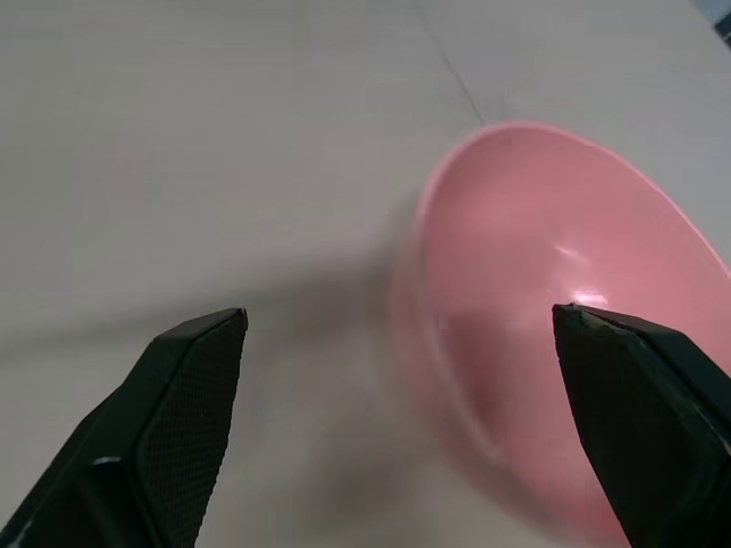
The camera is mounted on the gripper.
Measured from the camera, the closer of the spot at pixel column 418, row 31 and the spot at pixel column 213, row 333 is the spot at pixel column 213, row 333.
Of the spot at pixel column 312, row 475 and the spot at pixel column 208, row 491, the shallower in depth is the spot at pixel column 208, row 491.
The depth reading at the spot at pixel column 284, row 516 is 5 in.
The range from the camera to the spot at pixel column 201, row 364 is 3 in.
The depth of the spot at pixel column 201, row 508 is 3 in.
